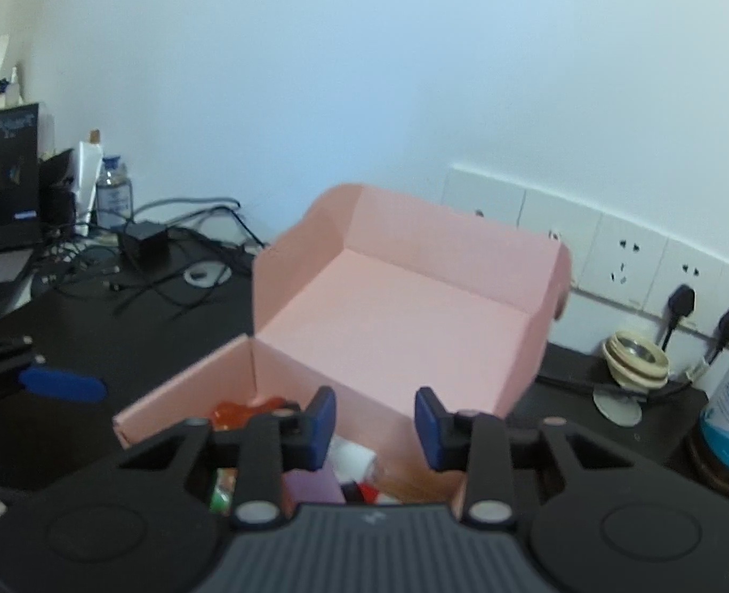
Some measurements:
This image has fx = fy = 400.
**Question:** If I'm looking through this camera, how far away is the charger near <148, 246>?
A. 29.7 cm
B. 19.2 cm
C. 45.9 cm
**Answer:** C.

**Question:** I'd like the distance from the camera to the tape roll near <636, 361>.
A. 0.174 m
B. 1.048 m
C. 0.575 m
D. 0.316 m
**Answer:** D.

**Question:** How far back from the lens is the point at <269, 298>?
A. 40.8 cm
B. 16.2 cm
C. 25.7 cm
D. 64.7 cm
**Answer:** C.

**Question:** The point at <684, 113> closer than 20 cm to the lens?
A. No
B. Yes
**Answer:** A.

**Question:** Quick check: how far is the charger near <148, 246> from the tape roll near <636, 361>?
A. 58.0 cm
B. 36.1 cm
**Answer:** A.

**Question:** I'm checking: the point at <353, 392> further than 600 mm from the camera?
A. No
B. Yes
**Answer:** A.

